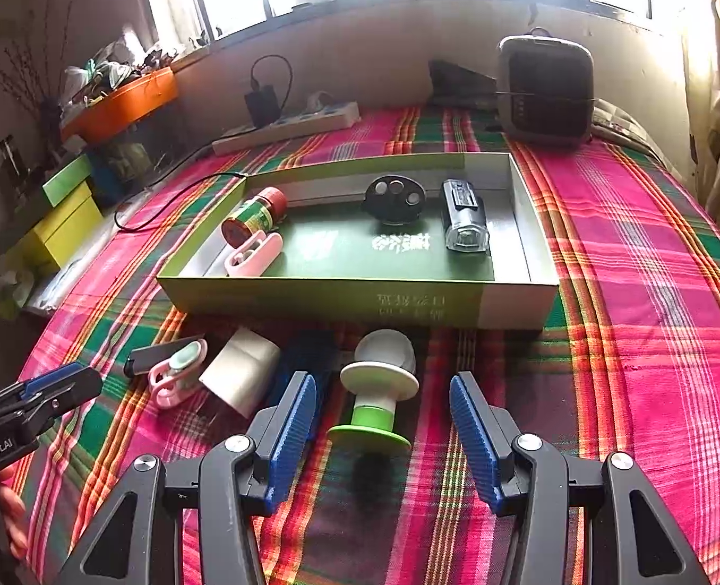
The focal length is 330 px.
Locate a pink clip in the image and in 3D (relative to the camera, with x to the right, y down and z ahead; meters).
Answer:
[255,255], at (-0.072, -0.025, 0.215)

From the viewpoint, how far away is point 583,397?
122mm

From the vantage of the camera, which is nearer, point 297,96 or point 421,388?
point 421,388

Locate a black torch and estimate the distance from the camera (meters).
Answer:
[463, 215], 0.197 meters

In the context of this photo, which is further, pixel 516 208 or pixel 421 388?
pixel 516 208

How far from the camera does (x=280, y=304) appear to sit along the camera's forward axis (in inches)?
7.19

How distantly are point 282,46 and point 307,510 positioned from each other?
2.130 feet

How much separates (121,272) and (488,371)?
379 mm

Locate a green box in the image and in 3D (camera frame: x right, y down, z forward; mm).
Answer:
[328,299], at (-16, 3, 170)

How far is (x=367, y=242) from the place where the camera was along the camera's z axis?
0.756 feet

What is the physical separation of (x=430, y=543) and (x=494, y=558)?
0.027 metres

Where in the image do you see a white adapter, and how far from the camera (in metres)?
(240, 369), 0.154 metres

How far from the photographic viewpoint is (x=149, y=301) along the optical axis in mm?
246

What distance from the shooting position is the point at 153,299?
0.248 metres

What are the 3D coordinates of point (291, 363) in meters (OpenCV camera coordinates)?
(-0.034, 0.035, 0.158)

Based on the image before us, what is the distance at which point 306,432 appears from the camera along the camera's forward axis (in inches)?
4.05

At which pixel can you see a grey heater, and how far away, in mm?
(543, 90), 267 mm

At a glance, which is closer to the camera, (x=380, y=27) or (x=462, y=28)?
(x=462, y=28)

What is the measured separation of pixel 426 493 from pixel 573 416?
76 millimetres

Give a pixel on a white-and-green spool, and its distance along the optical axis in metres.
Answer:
(378, 393), 0.128 metres

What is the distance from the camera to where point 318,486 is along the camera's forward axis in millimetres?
124

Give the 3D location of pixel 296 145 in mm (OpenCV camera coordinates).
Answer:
(-95, -213, 437)

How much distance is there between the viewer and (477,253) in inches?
7.95
